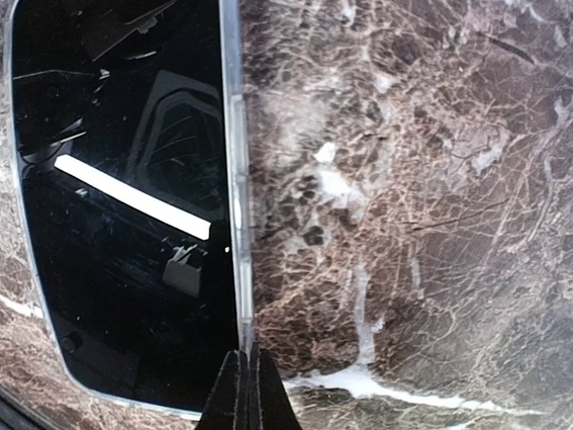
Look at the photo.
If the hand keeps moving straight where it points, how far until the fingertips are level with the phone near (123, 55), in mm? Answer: 26 mm
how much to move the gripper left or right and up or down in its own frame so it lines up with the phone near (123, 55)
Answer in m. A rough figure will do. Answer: 0.03 m left and 0.08 m up
